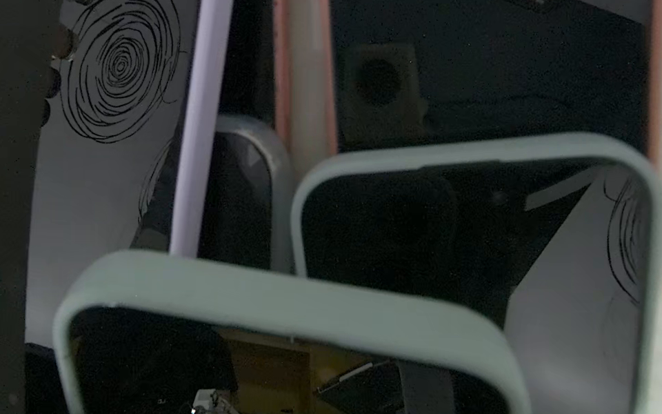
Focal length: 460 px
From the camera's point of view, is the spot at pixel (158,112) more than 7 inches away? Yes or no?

no

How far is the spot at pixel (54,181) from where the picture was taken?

roughly 4.7 inches

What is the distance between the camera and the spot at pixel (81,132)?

roughly 4.5 inches

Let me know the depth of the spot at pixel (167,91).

roughly 4.2 inches

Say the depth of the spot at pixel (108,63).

roughly 4.2 inches

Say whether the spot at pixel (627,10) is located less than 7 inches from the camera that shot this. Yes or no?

yes

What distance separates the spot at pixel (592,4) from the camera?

roughly 4.0 inches

